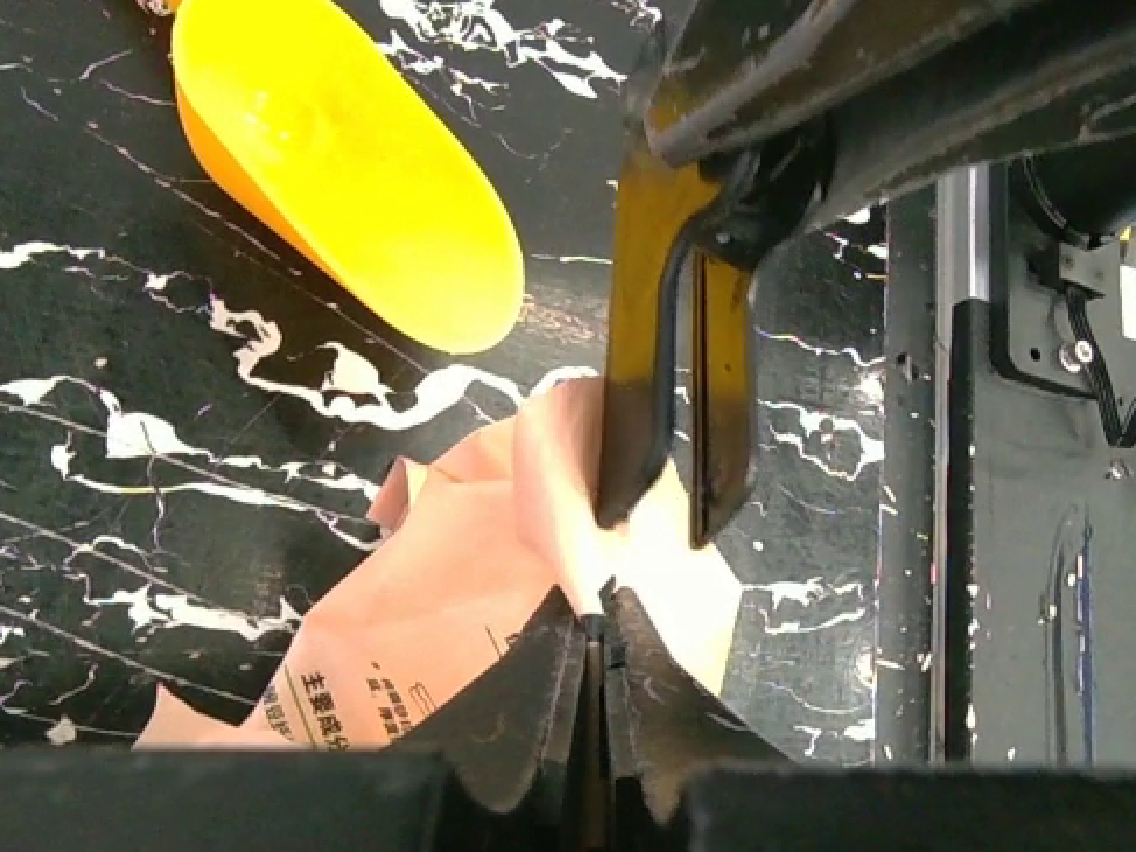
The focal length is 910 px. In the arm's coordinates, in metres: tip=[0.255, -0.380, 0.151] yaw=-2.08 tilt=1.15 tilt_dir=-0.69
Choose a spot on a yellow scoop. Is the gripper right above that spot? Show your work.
Yellow scoop: at (309, 129)
Spot straight below the gripper: (425, 657)
Offset right in the image ~ -0.049 m
Offset up in the image ~ 0.150 m
Image right, in the arm's axes = (cos(yaw), sin(yaw)) = (cos(-2.08), sin(-2.08)) = (-0.487, -0.873)
Image up, in the arm's axes = (-sin(yaw), cos(yaw)) = (0.873, -0.487)
Move = offset right * image right + offset up * image up = -0.049 * (-0.487, -0.873) + 0.150 * (0.873, -0.487) = (0.155, -0.030) m
New position = tip + move = (0.255, -0.380) + (0.155, -0.030) = (0.410, -0.410) m
Distance to move = sqrt(0.155**2 + (-0.030)**2) = 0.158 m
Lined up (within 0.02 m)? 0.158 >= 0.02, so no
